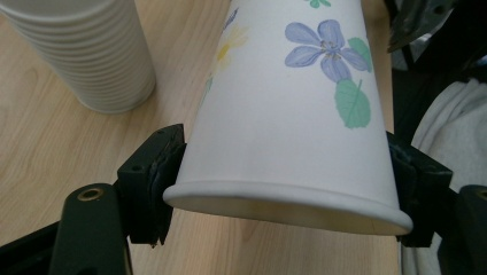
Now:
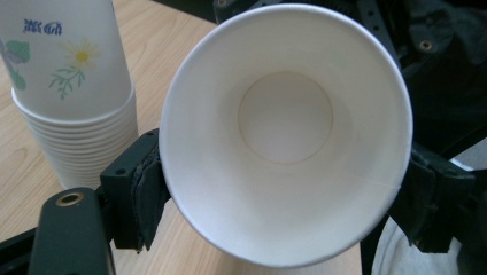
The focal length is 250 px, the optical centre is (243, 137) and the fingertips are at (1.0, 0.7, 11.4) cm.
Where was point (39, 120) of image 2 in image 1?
[24, 20]
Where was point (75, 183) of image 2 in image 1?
[92, 98]
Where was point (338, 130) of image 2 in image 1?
out of view
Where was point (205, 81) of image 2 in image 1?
out of view
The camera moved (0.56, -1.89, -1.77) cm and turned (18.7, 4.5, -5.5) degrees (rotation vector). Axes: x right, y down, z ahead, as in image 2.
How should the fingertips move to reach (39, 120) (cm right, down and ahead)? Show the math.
In image 1: (24, 20)
Lens distortion: small
Without the rotation = (24, 20) rotated by (-18.7, -4.5, 5.5) degrees = (21, 85)
Shift in y = 85 − 120 = -35 px
Pixels from centre = 85 − 137 = -52 px
Depth = (focal length × move down − pixels from centre × move ahead) ÷ shift = (250 × (-1.89) − (-52) × (-1.77)) ÷ (-35) = (-472.5 − 92.04) ÷ (-35) = -564.54 ÷ (-35) = 16.1 cm
Right of the camera ≈ -13.3 cm
Down from the camera ≈ -1.1 cm
Offset = (right, down, depth) − fingertips = (-13.3, -1.1, 16.1) − (1.0, 0.7, 11.4) = (-14.3, -1.8, 4.7) cm
Is that point where the fingertips would close? no
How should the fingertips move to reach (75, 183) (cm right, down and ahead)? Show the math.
In image 1: (92, 98)
Lens distortion: small, but there's too little parallax to triangulate reliably
Estimated depth ≈ 20.6 cm
Right of the camera ≈ -14.0 cm
Down from the camera ≈ 3.9 cm
Offset = (right, down, depth) − fingertips = (-14.0, 3.9, 20.6) − (1.0, 0.7, 11.4) = (-15.0, 3.2, 9.2) cm
Is that point where the fingertips would close? no
